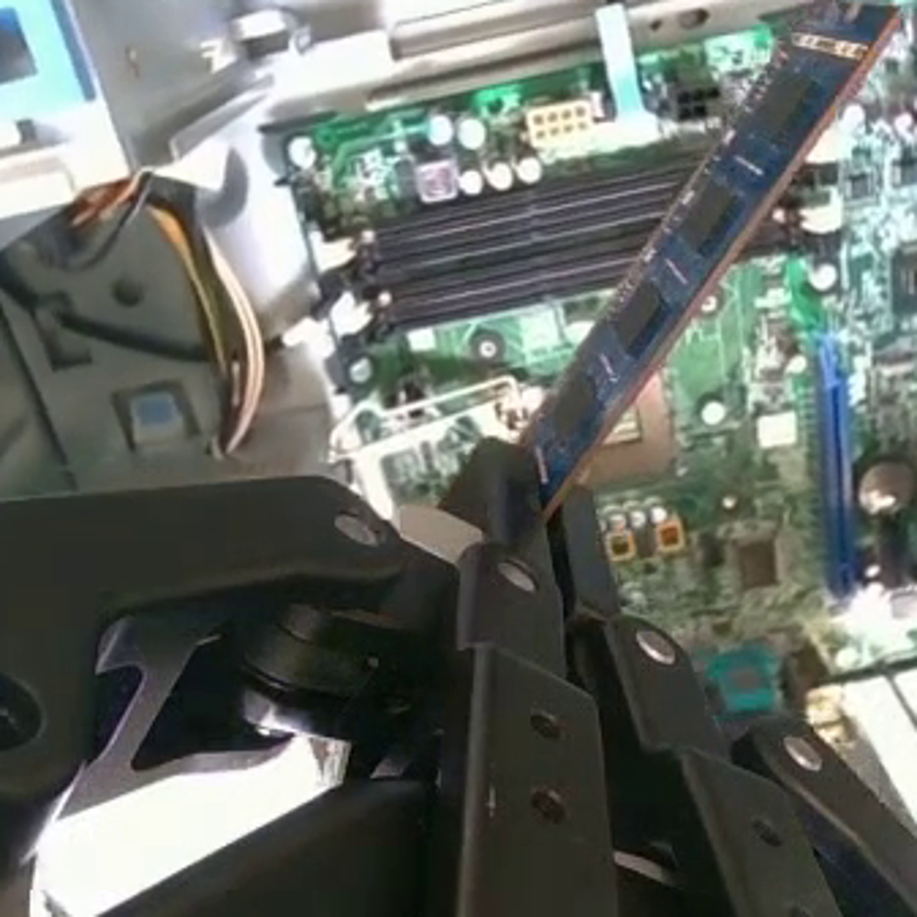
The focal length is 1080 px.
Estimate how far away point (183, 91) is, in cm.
24.0
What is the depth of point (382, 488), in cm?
36.3
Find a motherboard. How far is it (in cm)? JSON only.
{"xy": [899, 268], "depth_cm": 35.3}
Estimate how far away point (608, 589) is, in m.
0.14
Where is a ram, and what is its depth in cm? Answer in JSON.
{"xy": [706, 232], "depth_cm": 14.2}
